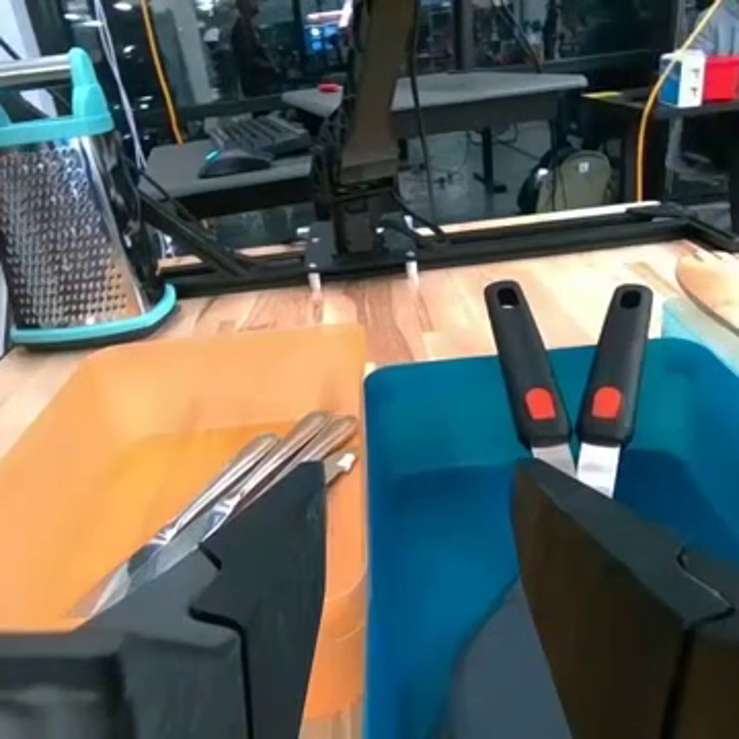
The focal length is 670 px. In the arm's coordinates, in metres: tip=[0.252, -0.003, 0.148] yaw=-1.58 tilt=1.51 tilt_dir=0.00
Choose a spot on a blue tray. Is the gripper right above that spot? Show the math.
Blue tray: pixel (729, 479)
Where the gripper would land: below the image
Offset right in the image ≈ 0.155 m
Offset up in the image ≈ 0.190 m
Image right, in the arm's axes = (cos(yaw), sin(yaw)) = (cos(-1.58), sin(-1.58)) = (-0.009, -1.000)
Image up, in the arm's axes = (-sin(yaw), cos(yaw)) = (1.000, -0.009)
Move = offset right * image right + offset up * image up = 0.155 * (-0.009, -1.000) + 0.190 * (1.000, -0.009) = (0.189, -0.157) m
Goal = tip + move = (0.252, -0.003) + (0.189, -0.157) = (0.441, -0.160) m
Length of the move = sqrt(0.189^2 + (-0.157)^2) = 0.246 m
Lined up (within 0.02 m)? 0.246 >= 0.02, so no
